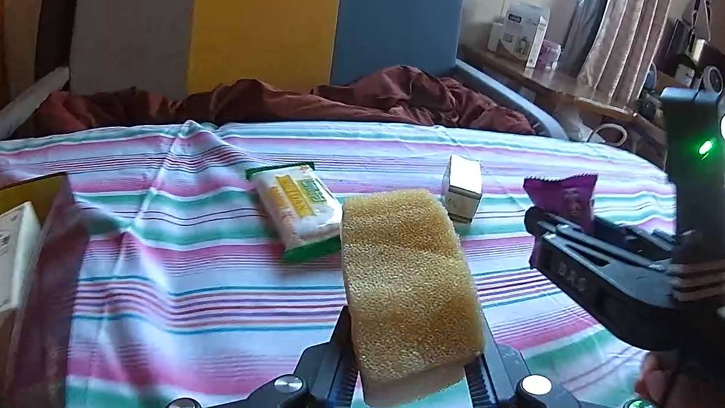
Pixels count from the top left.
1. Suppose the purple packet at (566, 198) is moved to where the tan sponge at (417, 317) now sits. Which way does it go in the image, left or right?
left
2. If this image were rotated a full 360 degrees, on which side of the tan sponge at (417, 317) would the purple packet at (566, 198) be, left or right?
right
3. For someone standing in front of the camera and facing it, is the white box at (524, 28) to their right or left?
left
